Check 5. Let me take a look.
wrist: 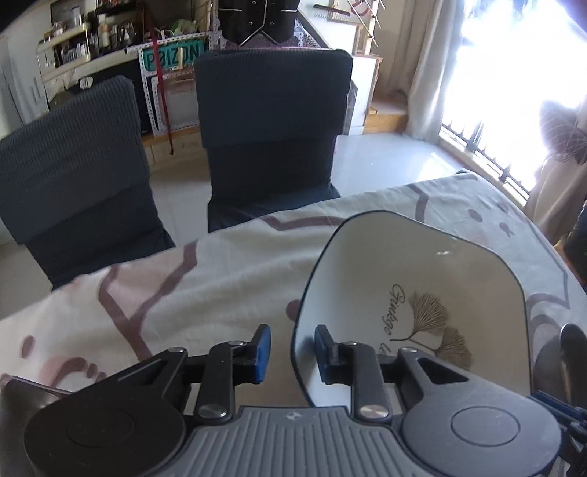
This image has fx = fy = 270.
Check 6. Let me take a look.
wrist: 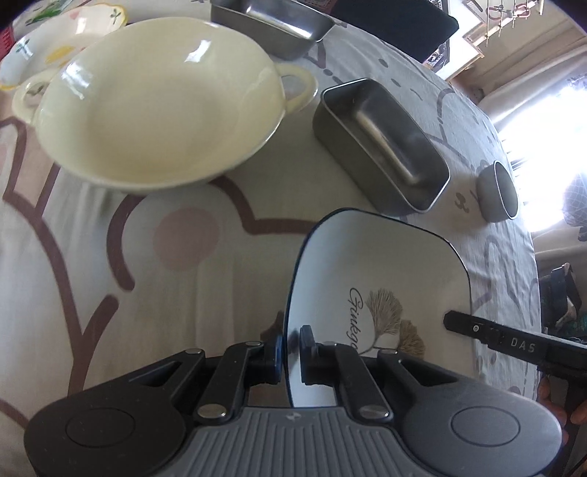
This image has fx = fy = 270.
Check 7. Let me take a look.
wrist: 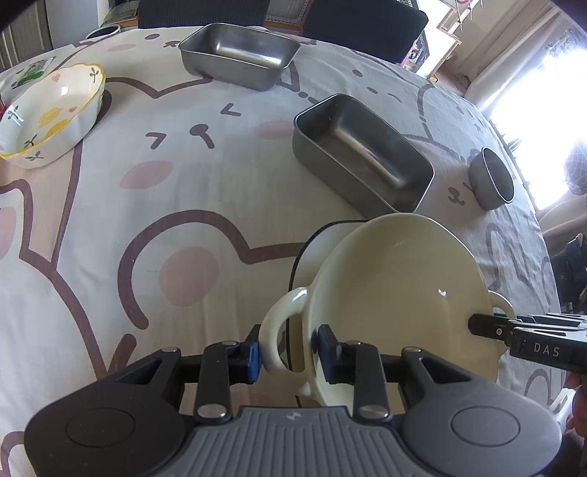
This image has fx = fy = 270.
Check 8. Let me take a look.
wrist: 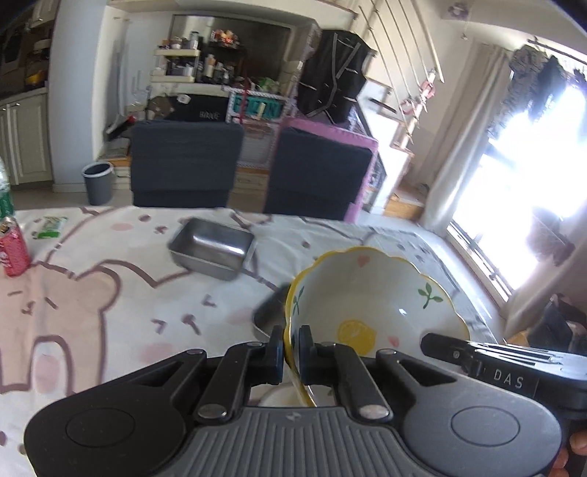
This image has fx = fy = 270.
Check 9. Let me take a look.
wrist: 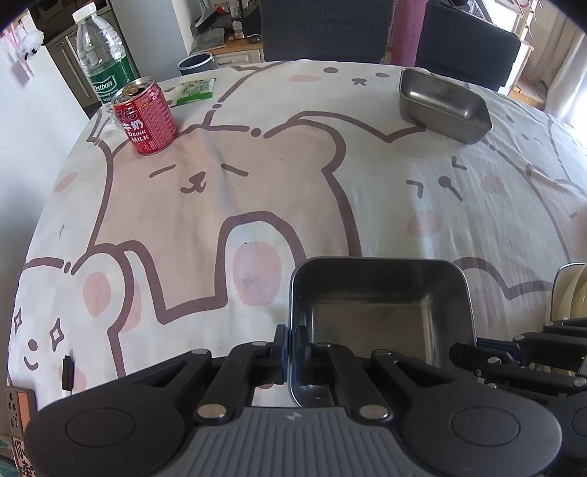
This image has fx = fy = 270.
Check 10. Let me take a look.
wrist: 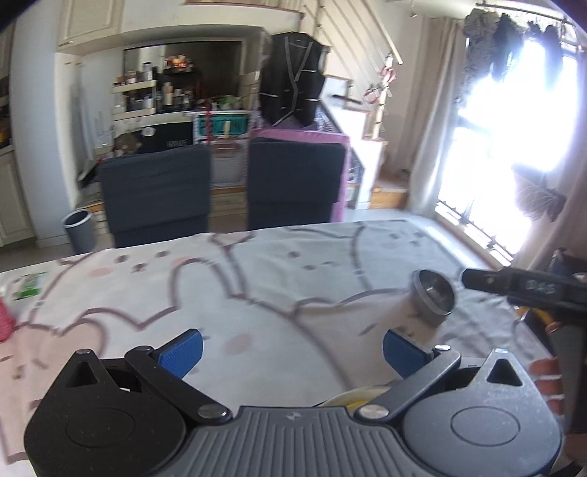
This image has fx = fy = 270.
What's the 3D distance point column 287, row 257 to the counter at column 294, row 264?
2.7 cm.
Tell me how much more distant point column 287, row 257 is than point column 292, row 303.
9.8 cm.
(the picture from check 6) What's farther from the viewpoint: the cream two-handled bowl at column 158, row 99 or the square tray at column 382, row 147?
The square tray.
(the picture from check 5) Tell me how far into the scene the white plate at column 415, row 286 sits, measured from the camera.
20.6 cm.
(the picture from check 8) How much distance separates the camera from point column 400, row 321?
19.9 cm.
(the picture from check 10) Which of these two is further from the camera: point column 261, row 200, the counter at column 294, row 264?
Point column 261, row 200.
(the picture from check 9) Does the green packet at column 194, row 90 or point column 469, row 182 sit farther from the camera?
The green packet at column 194, row 90.
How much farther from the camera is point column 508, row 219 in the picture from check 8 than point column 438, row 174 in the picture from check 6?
175.8 cm.
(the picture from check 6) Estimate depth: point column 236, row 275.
18.6 cm.
